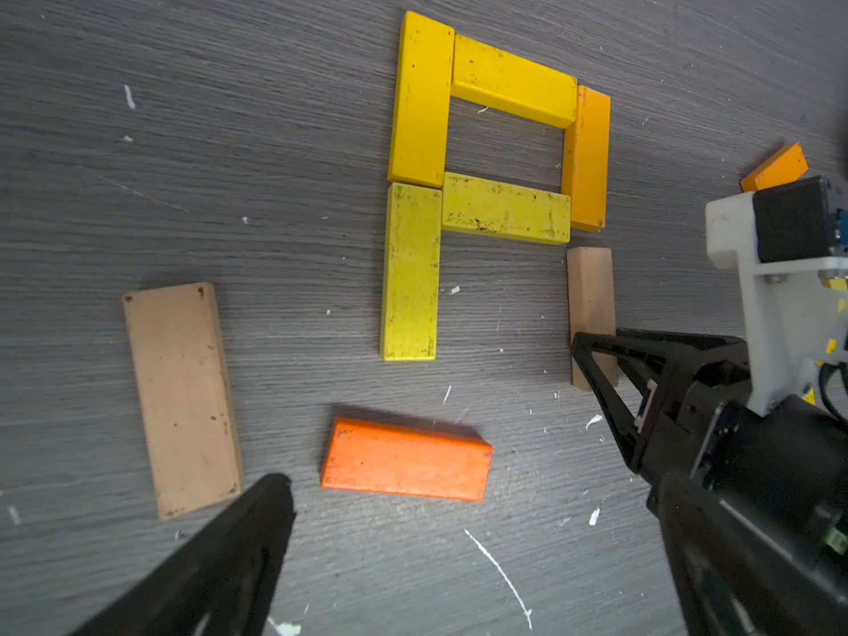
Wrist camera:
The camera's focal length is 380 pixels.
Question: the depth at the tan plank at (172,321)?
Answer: Roughly 16.0 cm from the viewpoint.

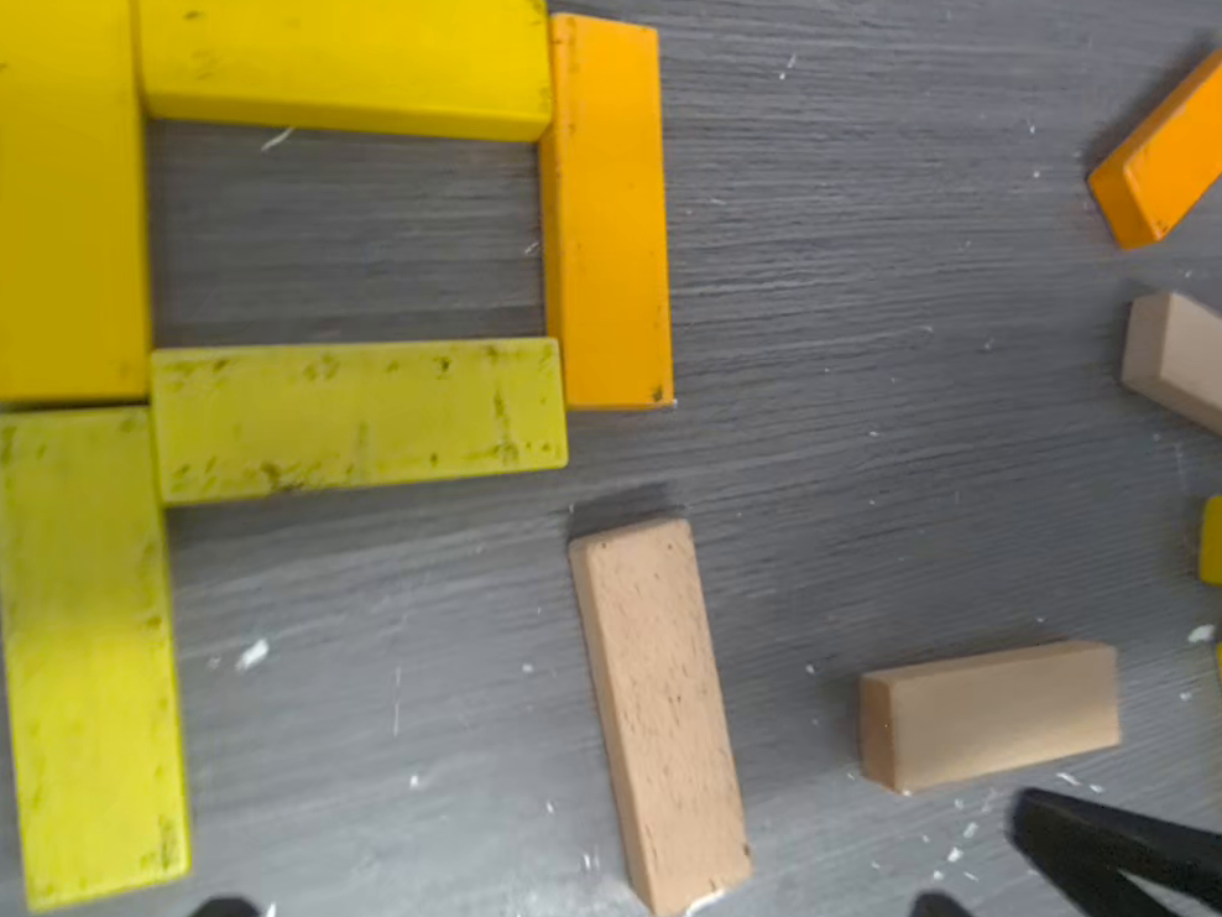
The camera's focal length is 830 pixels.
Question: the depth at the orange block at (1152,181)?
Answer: Roughly 27.9 cm from the viewpoint.

